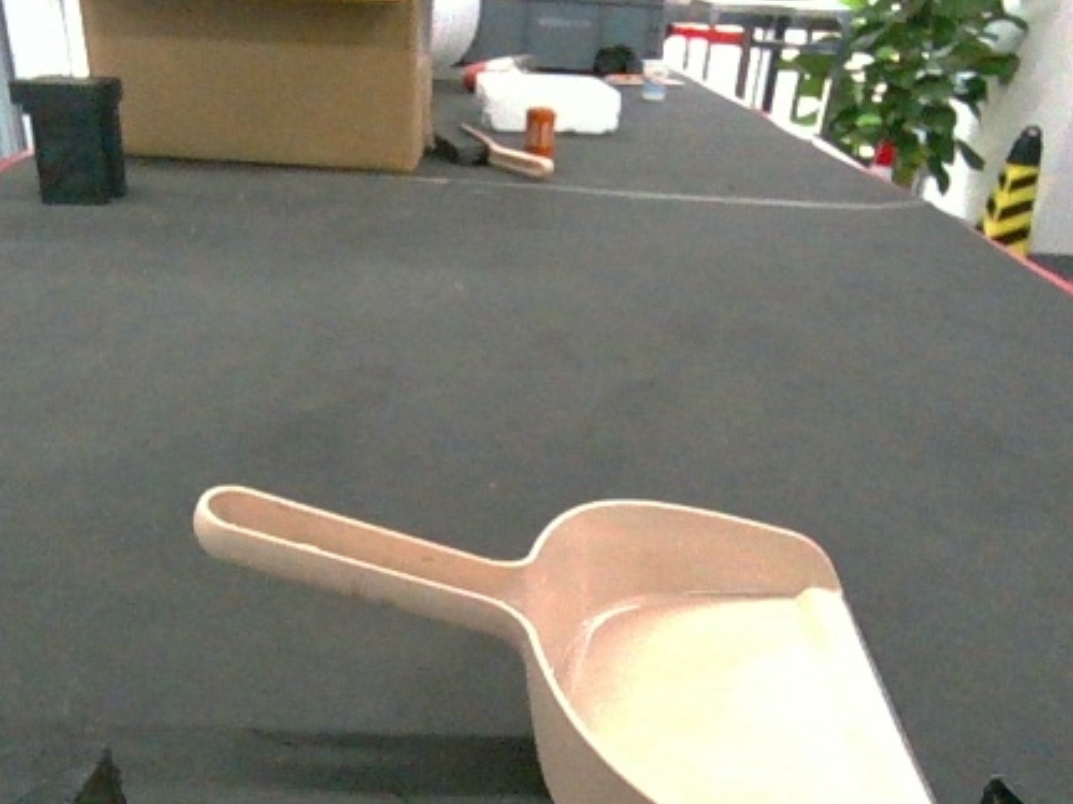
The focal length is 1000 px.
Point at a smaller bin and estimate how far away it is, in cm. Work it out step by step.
Pixel: (70, 110)
Endpoints: (65, 78), (71, 202)
Span in the image = √((71 − 65)² + (202 − 78)²) = 124 px
Actual span ≈ 14.8 cm
Depth = focal length × actual span / span in the image = 1000 × 14.8 / 124 = 119.4 cm
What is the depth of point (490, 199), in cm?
135.9
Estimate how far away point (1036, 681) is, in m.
0.445
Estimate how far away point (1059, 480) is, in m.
0.633
